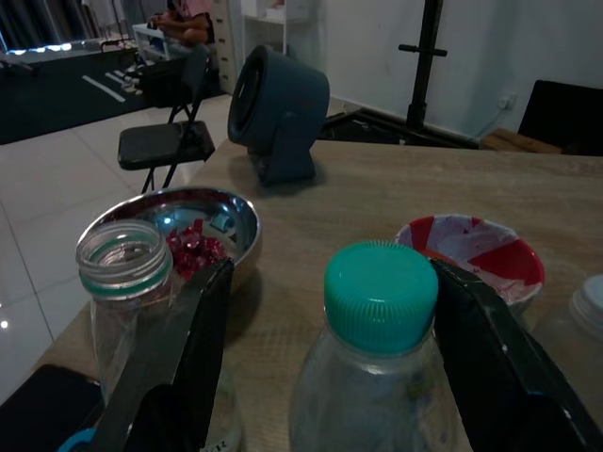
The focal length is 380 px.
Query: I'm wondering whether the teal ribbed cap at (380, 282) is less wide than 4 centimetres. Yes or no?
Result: yes
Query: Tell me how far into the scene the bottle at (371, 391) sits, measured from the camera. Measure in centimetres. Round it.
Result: Roughly 9 centimetres.
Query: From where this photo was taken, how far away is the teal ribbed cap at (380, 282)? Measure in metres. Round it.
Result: It's roughly 0.09 metres from the lens.
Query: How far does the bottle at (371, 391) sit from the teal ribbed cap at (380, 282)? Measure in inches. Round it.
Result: Roughly 1 inch in a straight line.
